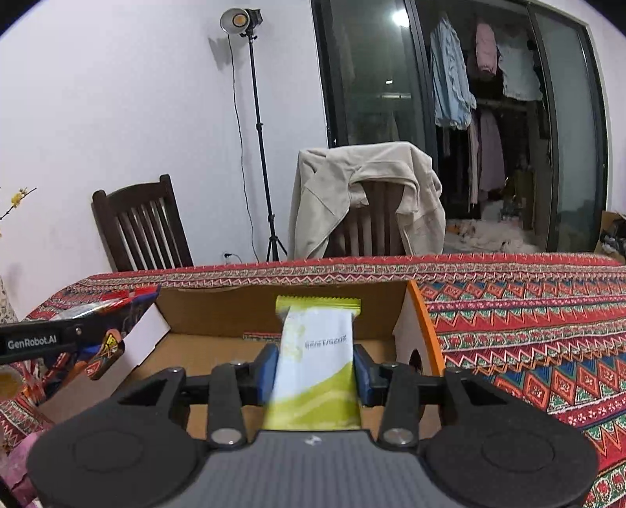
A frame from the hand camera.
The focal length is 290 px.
1. Determine the distance from pixel (384, 84) to pixel (486, 180).
1. 1.73 m
2. 1.19 m
1
2. farther from camera: pixel (139, 368) or pixel (225, 382)?
1. pixel (225, 382)
2. pixel (139, 368)
2
3. distance camera pixel (486, 180)
1. 0.94 m
2. 1.58 m
3. 0.56 m
4. 2.67 m
4
4. Pixel (384, 84) or pixel (110, 233): which one is farther away from the camera?
1. pixel (110, 233)
2. pixel (384, 84)
2
5. What distance separates pixel (415, 116) from the camera?
1. 1.19 m
2. 0.85 m
3. 1.67 m
4. 0.61 m
3
6. How far into the scene is pixel (228, 252), counting from the camera?
1. 3.26 m
2. 1.55 m
2
7. Could you work out the distance between pixel (415, 116) and pixel (228, 252)?
1. 0.68 m
2. 0.15 m
3. 0.32 m
4. 1.44 m
4
